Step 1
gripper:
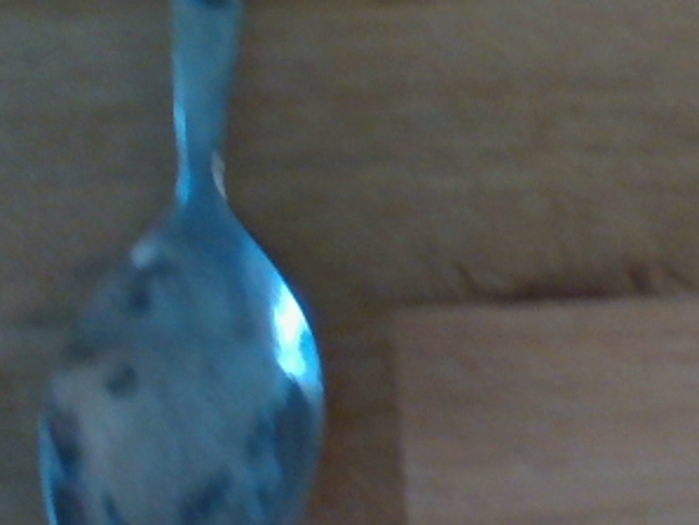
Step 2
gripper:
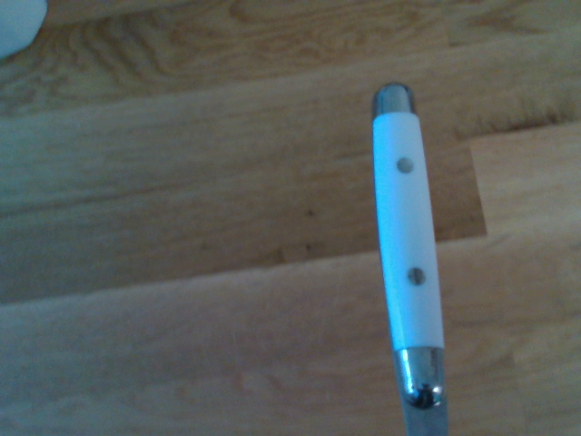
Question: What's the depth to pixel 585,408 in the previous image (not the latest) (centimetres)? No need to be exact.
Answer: Approx. 23 cm.

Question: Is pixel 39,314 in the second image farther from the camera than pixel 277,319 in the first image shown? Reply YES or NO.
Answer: YES.

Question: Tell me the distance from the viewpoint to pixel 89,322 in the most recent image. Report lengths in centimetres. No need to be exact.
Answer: Approx. 27 cm.

